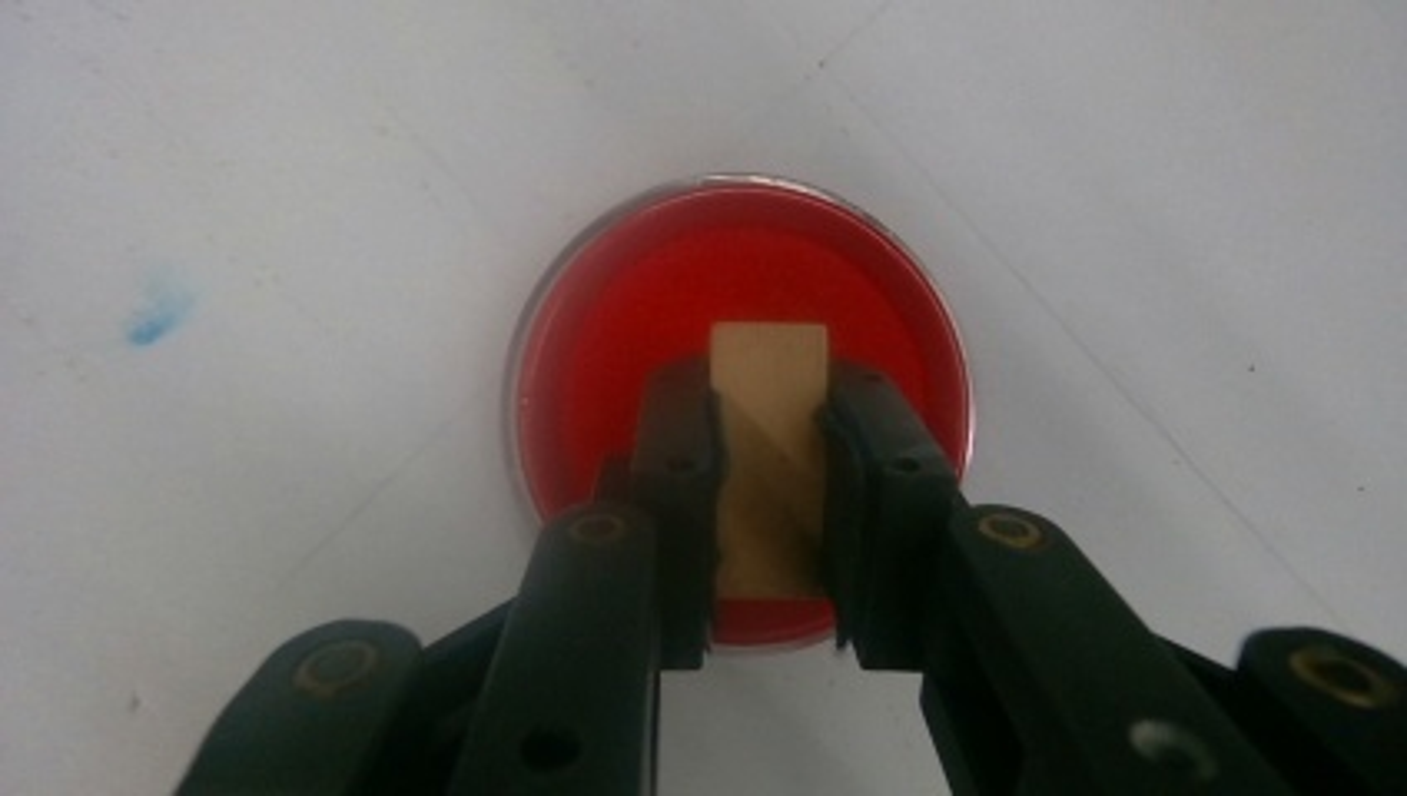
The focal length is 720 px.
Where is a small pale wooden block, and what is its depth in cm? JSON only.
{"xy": [768, 356], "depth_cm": 9.4}
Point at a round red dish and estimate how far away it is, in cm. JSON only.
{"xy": [731, 247], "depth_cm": 12.2}
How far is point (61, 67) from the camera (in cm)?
11.9
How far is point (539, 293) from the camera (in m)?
0.13
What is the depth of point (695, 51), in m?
0.14
